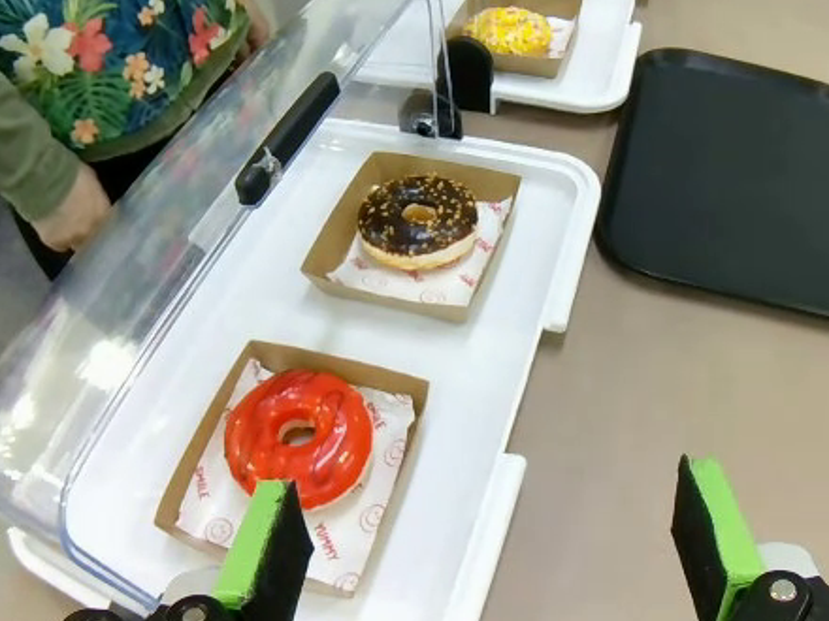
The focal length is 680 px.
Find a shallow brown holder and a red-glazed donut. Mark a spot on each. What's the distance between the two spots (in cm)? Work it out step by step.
Shallow brown holder: pixel (488, 185), depth ≈ 55.5 cm
Red-glazed donut: pixel (292, 401), depth ≈ 40.7 cm
Difference in the image plane ≈ 20.1 cm
Depth difference = 55.5 - 40.7 = 14.8 cm
Total distance = sqrt(difference in the image plane^2 + depth difference^2) = sqrt(20.1^2 + 14.8^2) = 25.0 cm
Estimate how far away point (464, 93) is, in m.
0.641
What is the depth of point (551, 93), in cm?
62.5
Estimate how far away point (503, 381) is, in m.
0.452
